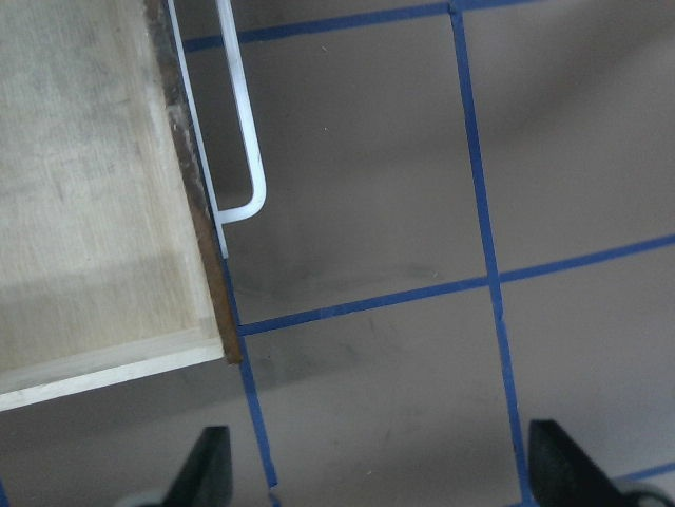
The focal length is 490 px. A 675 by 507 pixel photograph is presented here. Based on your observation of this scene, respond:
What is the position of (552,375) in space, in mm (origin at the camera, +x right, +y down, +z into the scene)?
(208, 117, 477)

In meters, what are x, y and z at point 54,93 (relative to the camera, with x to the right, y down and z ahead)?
(-0.170, -0.096, 0.291)

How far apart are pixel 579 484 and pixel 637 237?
42.9cm

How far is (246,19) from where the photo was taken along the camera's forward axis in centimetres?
40.3

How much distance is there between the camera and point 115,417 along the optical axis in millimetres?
436

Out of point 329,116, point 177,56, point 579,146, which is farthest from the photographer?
point 579,146

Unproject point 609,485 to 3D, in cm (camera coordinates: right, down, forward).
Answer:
(6.1, 5.2, 11.1)

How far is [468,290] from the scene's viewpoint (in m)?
0.456

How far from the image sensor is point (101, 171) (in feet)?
0.991

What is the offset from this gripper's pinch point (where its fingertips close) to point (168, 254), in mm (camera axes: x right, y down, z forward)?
(-123, -59, 157)

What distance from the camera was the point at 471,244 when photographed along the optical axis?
1.476 ft

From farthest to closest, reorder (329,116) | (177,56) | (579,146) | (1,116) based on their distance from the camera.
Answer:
(579,146) > (329,116) > (1,116) > (177,56)

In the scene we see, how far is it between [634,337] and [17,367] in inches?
20.63

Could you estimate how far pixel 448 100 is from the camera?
430mm

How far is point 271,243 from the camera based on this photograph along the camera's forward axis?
1.410ft

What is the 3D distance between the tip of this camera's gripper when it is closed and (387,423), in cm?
32.2

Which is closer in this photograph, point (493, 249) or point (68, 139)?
point (68, 139)

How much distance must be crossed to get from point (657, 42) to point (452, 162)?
22.0 centimetres

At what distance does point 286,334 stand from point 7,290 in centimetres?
21.7

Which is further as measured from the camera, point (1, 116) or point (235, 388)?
point (235, 388)

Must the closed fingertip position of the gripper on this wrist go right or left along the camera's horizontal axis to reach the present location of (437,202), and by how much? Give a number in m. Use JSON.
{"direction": "right", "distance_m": 0.076}

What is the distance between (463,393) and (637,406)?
18.6 cm

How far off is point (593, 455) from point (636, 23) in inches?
16.40

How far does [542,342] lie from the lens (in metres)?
0.471

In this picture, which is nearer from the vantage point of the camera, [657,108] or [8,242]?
[8,242]

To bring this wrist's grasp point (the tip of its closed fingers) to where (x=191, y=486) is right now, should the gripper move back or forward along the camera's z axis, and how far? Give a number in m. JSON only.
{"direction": "back", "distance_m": 0.048}

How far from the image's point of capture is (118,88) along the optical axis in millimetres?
299
